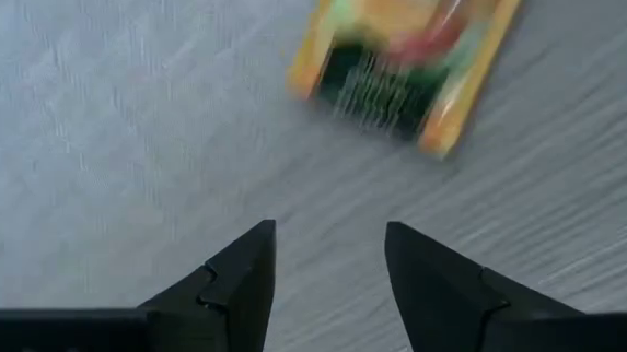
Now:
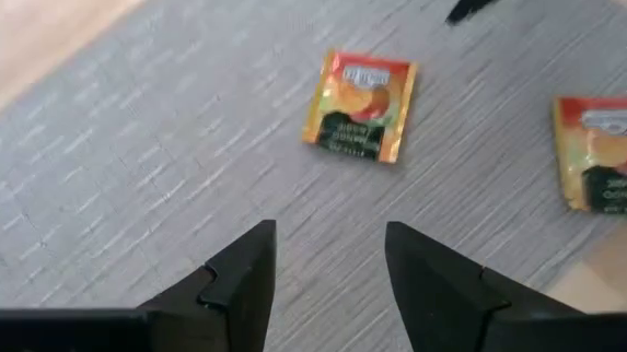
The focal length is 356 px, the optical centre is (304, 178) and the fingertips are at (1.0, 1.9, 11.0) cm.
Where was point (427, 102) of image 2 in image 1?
[542, 30]
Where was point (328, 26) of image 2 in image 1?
out of view
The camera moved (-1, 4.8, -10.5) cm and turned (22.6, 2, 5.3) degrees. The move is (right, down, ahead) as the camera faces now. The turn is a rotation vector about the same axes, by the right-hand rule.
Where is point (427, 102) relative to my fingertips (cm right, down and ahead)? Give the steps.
Match in image 1: (542, 30)
Lens distortion: small
Without the rotation = (542, 30) rotated by (-22.6, -2, -5.3) degrees = (498, 161)
Disparity in x = 498 - 427 = 71 px
Pixels from centre = 498 - 304 = 194 px
Depth = (focal length * move right - pixels from centre * move ahead) / disparity = (356 * (-1) - 194 * (-10.5)) / 71 = (-356 - (-2037)) / 71 = 1681 / 71 = 23.7 cm
Right of the camera = (x - centre x) * depth / focal length = (427 - 304) * 23.7 / 356 = 8.2 cm
Down from the camera = (y - centre y) * depth / focal length = (102 - 178) * 23.7 / 356 = -5.1 cm
Offset = (right, down, depth) - fingertips = (8.2, -5.1, 23.7) - (1.0, 1.9, 11.0) = (7.2, -7.0, 12.7) cm
Between the fingers? no
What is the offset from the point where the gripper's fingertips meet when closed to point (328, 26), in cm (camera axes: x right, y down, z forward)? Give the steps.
Match in image 1: out of view, so can't triangulate
Depth by eye ~ 26.7 cm
Right of the camera = (x - centre x) * depth / focal length = (328 - 304) * 26.7 / 356 = 1.8 cm
Down from the camera = (y - centre y) * depth / focal length = (26 - 178) * 26.7 / 356 = -11.4 cm
Offset = (right, down, depth) - fingertips = (1.8, -11.4, 26.7) - (1.0, 1.9, 11.0) = (0.8, -13.3, 15.7) cm
Between the fingers? no
